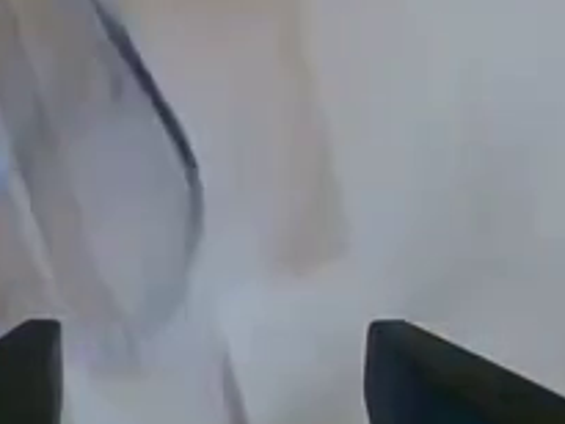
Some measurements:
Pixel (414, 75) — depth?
Around 25.6cm

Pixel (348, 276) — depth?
Around 27.6cm

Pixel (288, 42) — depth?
Around 24.6cm

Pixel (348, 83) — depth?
Around 25.4cm

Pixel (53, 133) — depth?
Around 24.5cm

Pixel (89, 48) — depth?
Around 23.8cm

